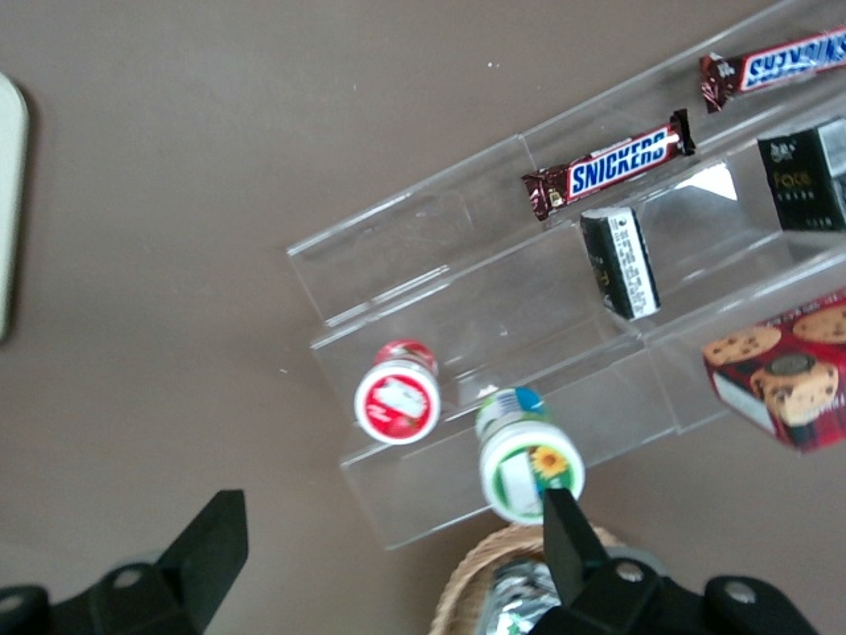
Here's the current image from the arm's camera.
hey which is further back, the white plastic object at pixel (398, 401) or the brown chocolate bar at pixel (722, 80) the brown chocolate bar
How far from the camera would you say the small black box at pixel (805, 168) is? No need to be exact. 335 millimeters
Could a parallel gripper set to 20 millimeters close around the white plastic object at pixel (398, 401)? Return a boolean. false
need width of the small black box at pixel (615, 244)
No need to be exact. 37 millimeters
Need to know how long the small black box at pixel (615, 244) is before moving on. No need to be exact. 77 millimeters
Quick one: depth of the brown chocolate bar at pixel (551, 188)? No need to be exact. 431 millimeters
